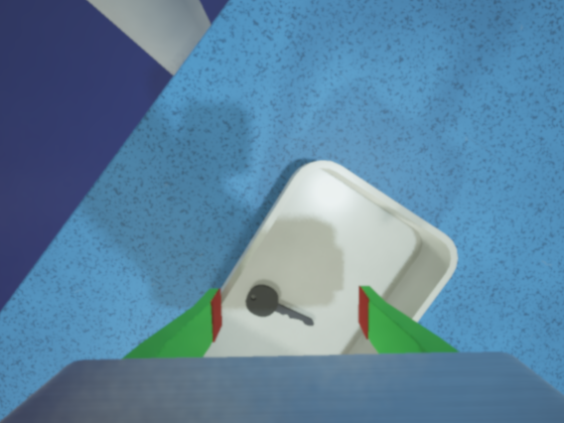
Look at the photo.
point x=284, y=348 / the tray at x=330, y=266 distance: 7.0cm
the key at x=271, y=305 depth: 19.2cm
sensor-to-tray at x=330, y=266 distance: 19.1cm
